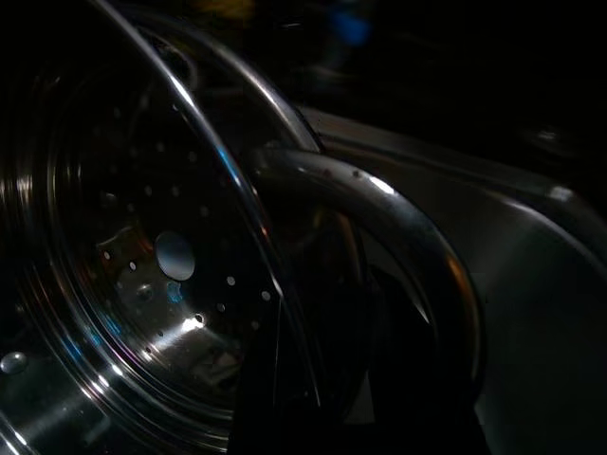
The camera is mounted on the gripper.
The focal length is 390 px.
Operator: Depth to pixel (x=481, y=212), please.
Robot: 383 mm
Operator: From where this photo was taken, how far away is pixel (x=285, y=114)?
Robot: 77 mm
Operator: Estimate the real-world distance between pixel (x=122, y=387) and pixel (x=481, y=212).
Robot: 346 mm
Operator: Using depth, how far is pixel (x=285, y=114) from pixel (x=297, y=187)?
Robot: 17 mm
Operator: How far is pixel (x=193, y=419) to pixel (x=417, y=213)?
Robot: 145 mm
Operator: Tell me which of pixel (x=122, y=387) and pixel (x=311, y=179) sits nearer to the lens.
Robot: Pixel (x=311, y=179)
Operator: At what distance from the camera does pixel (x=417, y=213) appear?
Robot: 68 mm
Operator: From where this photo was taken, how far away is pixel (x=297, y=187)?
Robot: 69 mm
